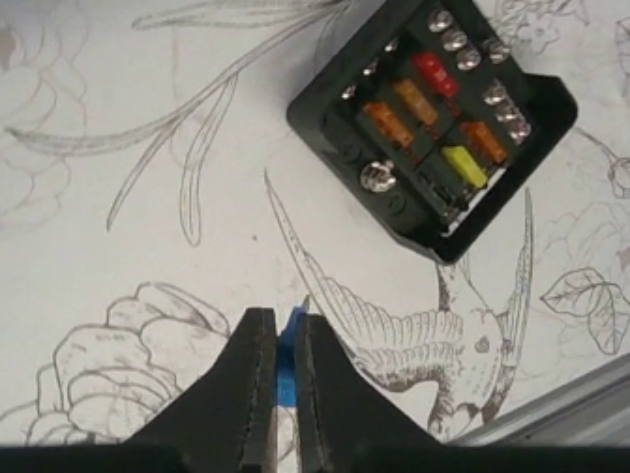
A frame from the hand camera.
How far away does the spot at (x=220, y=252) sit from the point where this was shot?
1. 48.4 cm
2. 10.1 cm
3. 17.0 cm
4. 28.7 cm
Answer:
4. 28.7 cm
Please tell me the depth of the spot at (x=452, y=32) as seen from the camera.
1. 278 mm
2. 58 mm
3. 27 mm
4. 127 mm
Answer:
1. 278 mm
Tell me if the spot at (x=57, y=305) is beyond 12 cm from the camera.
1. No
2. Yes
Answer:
2. Yes
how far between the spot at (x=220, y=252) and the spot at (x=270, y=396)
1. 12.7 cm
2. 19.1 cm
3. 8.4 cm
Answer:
2. 19.1 cm
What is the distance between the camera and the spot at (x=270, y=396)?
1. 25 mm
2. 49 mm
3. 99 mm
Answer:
3. 99 mm
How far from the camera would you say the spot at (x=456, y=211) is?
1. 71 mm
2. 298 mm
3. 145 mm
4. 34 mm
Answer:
2. 298 mm
